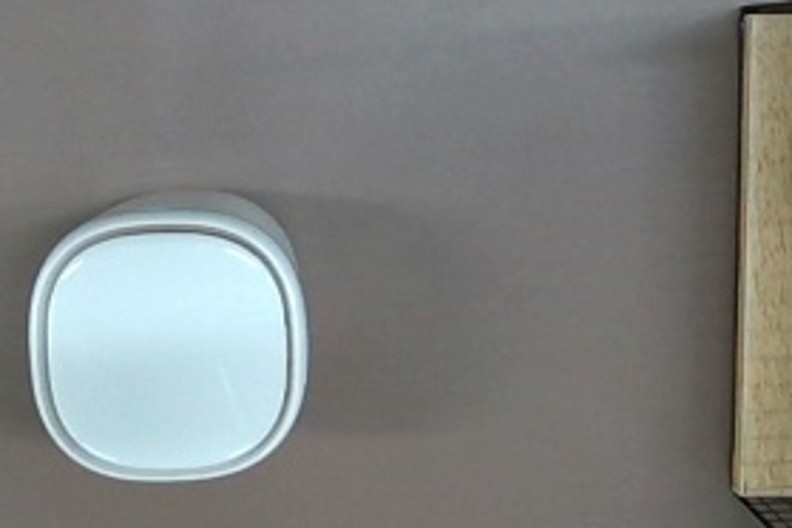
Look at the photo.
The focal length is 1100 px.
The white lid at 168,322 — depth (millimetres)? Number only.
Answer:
519
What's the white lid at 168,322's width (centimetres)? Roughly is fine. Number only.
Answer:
13
